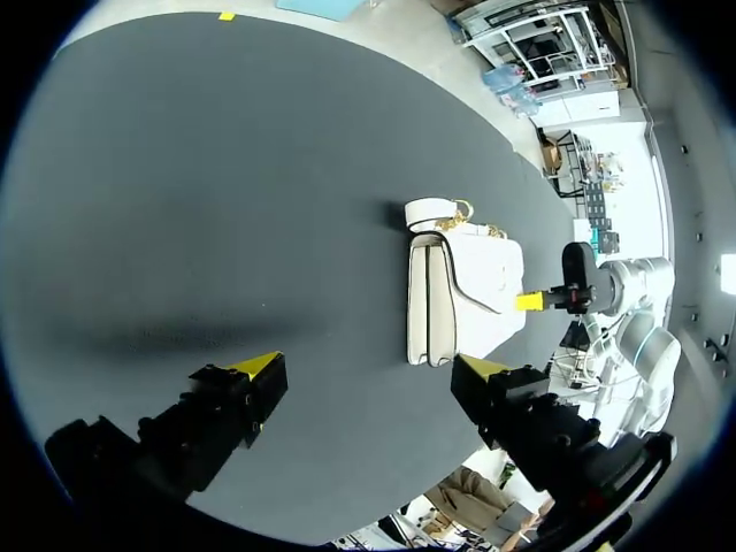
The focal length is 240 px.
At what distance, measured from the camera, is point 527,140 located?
9.279ft

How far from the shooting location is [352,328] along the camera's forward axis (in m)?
0.207

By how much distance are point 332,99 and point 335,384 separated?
0.858ft

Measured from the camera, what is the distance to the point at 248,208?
0.154 meters

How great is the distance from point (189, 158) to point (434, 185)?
24.6 centimetres

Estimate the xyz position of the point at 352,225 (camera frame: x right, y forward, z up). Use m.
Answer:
(-0.013, 0.203, 0.040)

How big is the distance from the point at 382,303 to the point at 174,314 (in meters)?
0.176

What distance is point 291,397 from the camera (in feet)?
0.576

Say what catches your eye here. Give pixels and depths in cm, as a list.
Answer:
- bag [466, 293]: 21.3 cm

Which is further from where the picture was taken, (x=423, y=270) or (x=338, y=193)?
(x=423, y=270)

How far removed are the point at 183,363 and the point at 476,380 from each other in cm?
18.1

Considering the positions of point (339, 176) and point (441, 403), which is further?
point (441, 403)

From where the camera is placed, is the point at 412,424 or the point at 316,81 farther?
the point at 412,424

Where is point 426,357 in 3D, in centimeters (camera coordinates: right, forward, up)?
(5.8, 22.6, -8.2)

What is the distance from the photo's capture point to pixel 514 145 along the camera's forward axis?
95.78 inches

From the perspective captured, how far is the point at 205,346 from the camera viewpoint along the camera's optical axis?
0.452 feet

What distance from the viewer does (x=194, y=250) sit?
5.25 inches

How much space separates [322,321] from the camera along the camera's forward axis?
0.191m
